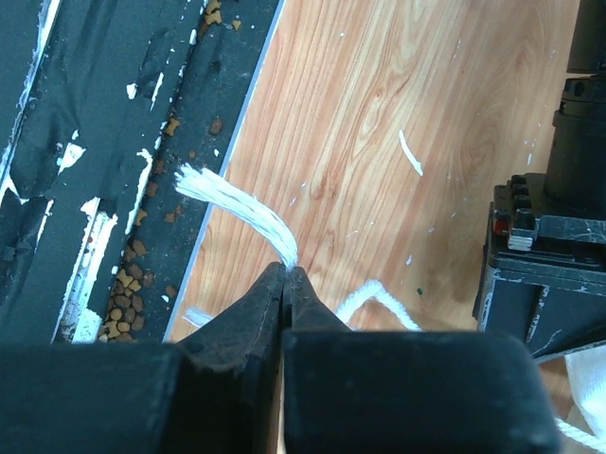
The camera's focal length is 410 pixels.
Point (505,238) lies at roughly 19.4 cm from the camera.
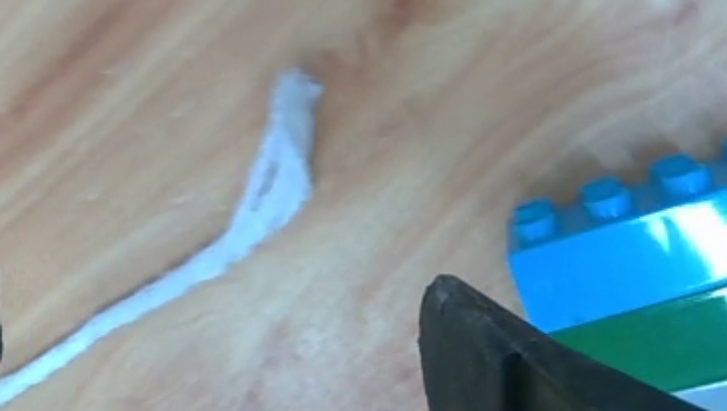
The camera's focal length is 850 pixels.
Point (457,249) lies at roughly 22.4 cm from the camera.
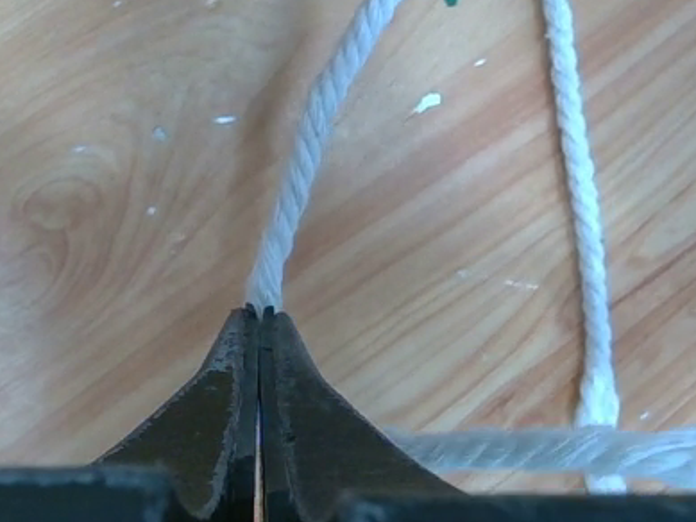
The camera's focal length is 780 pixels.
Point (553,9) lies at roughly 18.1 cm from the camera.
